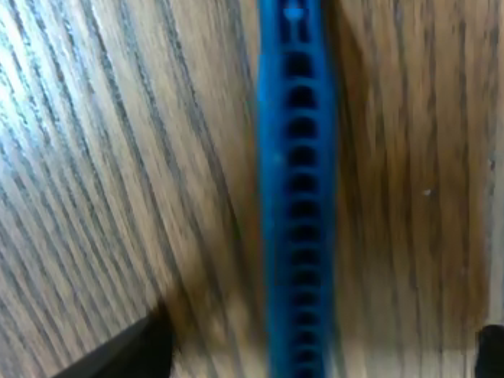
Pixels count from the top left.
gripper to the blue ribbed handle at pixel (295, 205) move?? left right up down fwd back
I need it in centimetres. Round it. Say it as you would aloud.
left by zero centimetres, then up by three centimetres, then forward by zero centimetres

